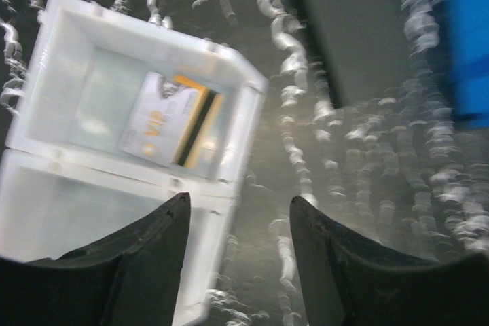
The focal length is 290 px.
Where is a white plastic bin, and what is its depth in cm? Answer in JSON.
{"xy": [99, 47], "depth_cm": 28.6}
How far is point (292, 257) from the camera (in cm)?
34.0
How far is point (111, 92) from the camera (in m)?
0.297
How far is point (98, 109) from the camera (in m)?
0.295
